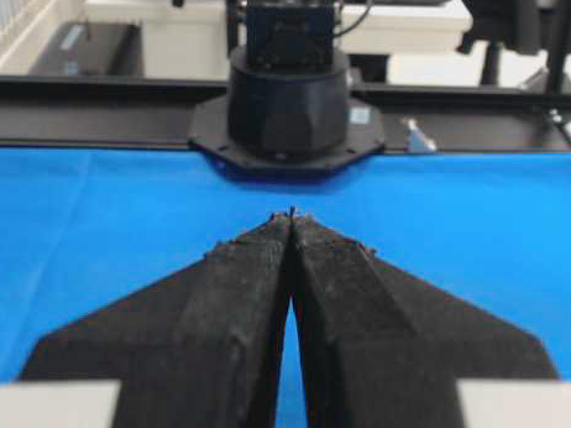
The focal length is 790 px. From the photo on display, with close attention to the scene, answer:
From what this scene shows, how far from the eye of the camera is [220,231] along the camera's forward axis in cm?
69.0

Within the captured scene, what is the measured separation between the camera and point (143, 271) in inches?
25.16

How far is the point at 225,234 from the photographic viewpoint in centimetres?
68.6

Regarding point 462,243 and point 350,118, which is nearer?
point 462,243

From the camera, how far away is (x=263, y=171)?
30.22 inches

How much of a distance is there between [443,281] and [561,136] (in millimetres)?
328

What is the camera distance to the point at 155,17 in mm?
1420

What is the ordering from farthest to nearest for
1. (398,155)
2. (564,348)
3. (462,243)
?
(398,155)
(462,243)
(564,348)

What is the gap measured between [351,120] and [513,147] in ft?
0.575

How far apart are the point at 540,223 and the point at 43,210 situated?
45.0cm

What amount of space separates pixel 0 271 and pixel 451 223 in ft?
1.277

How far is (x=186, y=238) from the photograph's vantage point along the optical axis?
0.682 meters

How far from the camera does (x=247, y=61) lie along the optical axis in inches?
30.02

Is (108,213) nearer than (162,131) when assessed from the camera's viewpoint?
Yes

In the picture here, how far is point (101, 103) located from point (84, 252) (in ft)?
1.023

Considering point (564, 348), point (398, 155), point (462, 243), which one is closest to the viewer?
point (564, 348)

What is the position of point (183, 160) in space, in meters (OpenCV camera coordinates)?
(-0.104, -0.055, 0.802)

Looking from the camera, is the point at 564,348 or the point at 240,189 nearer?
the point at 564,348

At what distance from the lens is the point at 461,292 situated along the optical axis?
623 mm

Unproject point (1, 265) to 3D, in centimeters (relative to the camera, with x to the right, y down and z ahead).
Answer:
(-23.3, 4.2, 64.3)

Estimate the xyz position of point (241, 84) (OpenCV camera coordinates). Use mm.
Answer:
(-43, -125, 761)

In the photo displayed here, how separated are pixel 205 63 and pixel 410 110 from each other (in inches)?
25.18

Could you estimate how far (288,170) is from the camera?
763 millimetres
